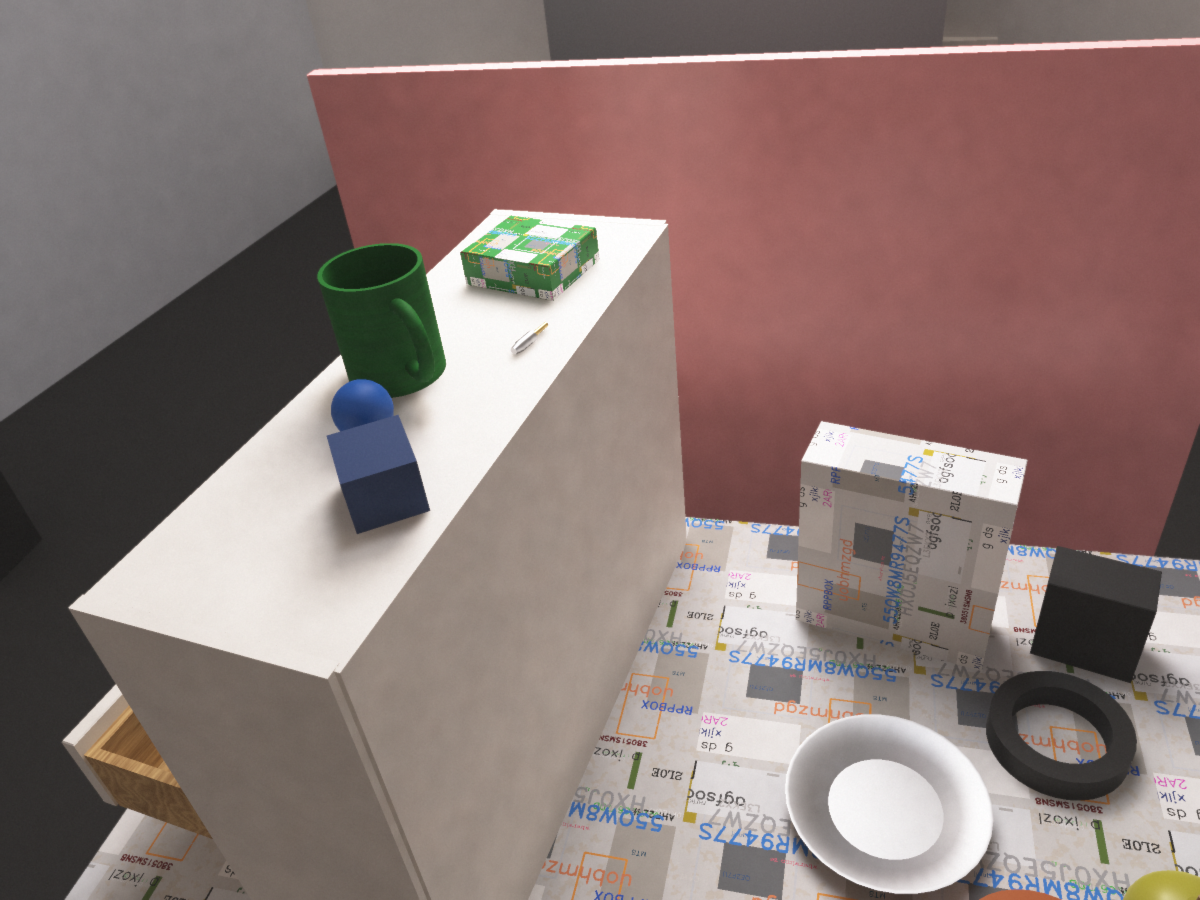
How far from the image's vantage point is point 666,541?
3.148 ft

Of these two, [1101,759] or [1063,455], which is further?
[1063,455]

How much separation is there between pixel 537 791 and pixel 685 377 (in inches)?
23.35

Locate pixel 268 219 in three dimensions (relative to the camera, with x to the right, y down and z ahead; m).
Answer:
(-1.333, -0.927, 3.827)

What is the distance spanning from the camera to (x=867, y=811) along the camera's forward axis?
761mm

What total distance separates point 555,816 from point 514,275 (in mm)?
431

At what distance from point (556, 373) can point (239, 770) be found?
311 mm

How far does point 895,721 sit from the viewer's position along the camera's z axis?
809 millimetres

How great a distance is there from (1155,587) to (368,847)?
2.173 feet

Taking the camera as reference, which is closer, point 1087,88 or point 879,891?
point 879,891

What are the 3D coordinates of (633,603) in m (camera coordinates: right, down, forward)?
(0.031, 0.142, 0.883)

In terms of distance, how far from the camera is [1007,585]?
0.94 m

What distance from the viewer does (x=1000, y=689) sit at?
81.7cm

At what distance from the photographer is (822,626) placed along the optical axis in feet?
3.02

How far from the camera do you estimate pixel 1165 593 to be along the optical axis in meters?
0.91

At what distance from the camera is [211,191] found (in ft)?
11.56

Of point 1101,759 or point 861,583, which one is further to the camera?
point 861,583
